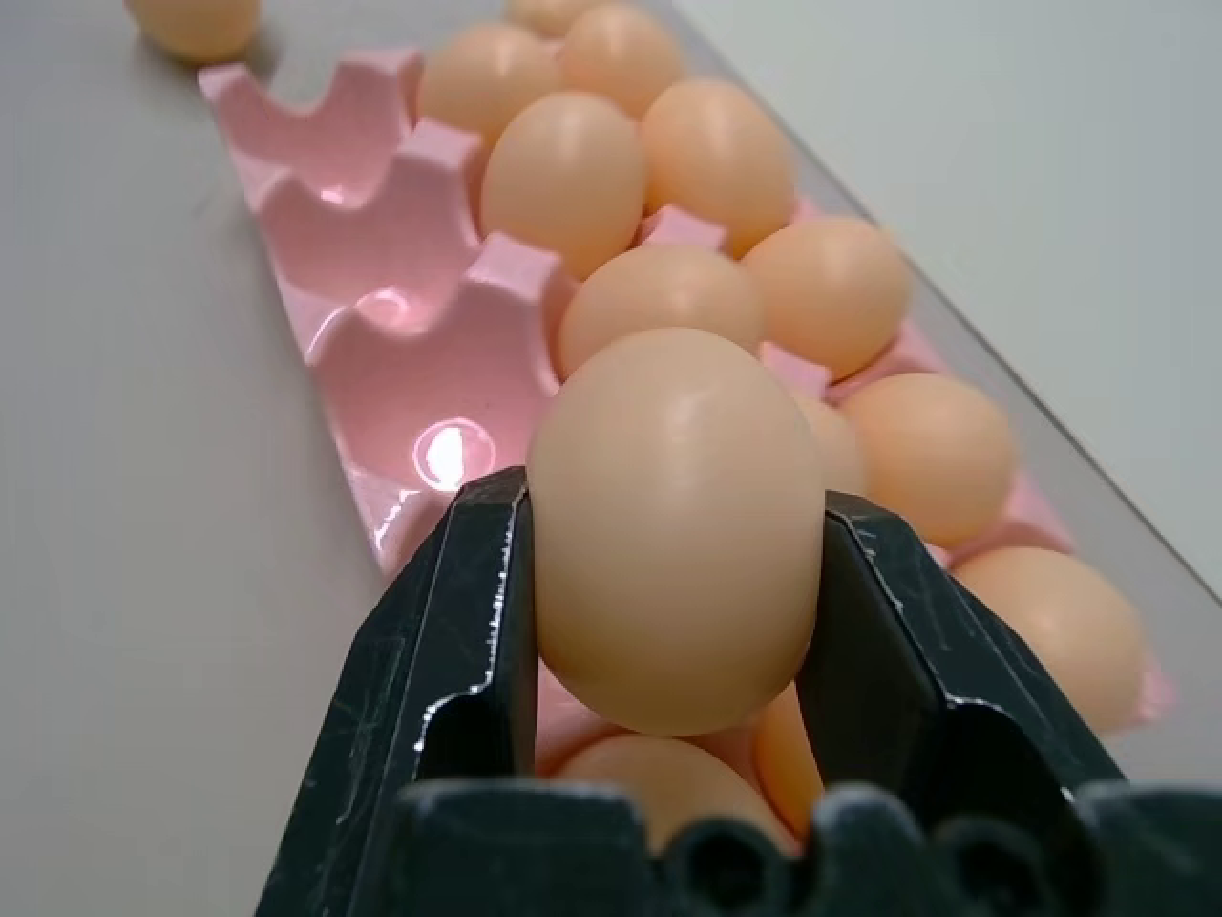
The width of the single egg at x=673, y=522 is 3.1 centimeters.
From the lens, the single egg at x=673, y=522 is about 7.7 centimeters away.
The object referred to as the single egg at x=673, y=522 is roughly 4.7 centimeters long.
